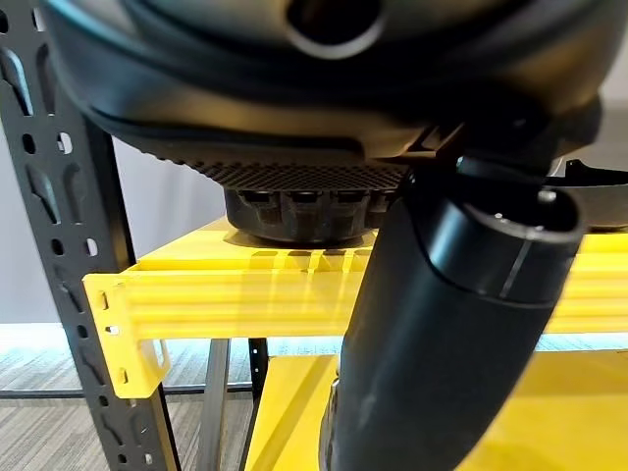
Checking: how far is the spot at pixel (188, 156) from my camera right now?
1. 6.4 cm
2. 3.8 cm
1.
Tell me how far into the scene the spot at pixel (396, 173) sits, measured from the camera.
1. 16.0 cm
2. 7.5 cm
2.
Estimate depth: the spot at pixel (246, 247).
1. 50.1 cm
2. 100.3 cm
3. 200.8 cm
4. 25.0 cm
4.
